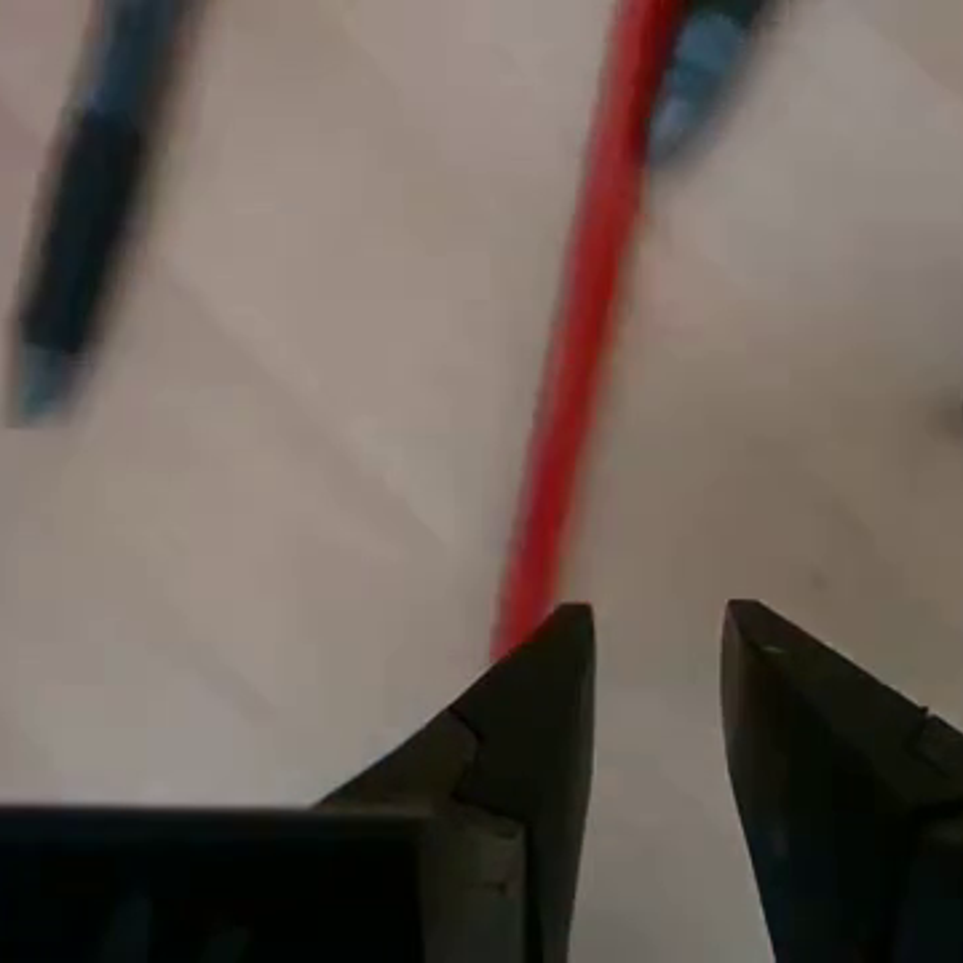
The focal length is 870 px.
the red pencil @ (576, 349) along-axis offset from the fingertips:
3.2 centimetres.
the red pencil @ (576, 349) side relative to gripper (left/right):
Left.
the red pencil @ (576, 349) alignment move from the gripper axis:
Left 1.1 centimetres and up 3.1 centimetres.
